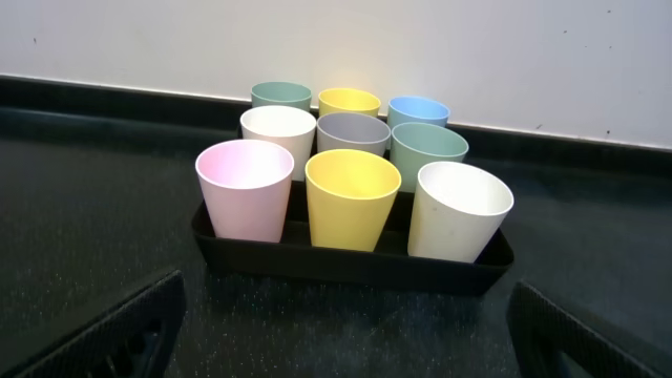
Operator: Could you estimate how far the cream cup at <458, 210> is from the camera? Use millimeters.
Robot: Close to 240 mm.
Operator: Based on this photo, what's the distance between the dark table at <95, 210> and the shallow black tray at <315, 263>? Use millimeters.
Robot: The distance is about 231 mm.
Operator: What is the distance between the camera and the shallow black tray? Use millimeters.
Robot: Maybe 269 mm.
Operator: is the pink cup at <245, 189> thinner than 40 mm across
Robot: No
